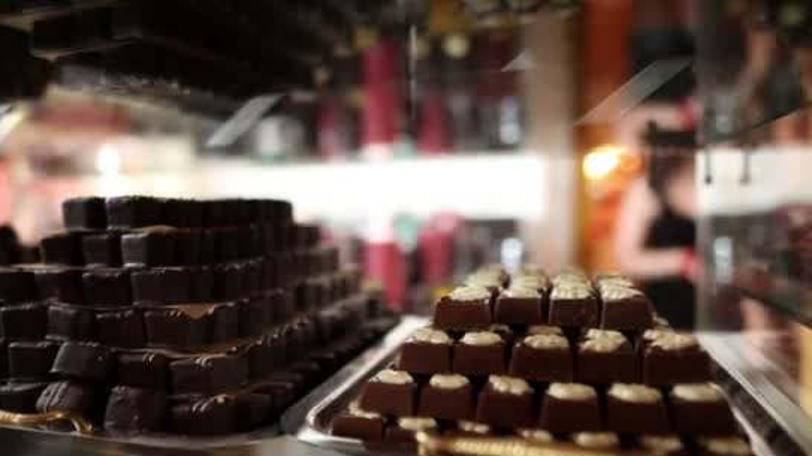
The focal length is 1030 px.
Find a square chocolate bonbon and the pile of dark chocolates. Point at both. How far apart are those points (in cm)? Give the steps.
Square chocolate bonbon: at (700, 410), depth ≈ 40.5 cm
Pile of dark chocolates: at (163, 317), depth ≈ 47.1 cm
Difference across the image ≈ 22.6 cm
Depth difference = 47.1 - 40.5 = 6.6 cm
Distance = sqrt(difference across the image^2 + depth difference^2) = sqrt(22.6^2 + 6.6^2) = 23.5 cm
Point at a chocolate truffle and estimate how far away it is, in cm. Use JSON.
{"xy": [208, 374], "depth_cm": 46.2}
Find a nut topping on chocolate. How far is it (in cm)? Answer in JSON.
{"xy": [697, 392], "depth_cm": 41.1}
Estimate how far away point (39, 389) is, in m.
0.48
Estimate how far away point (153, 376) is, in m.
0.47
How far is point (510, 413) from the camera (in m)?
0.42
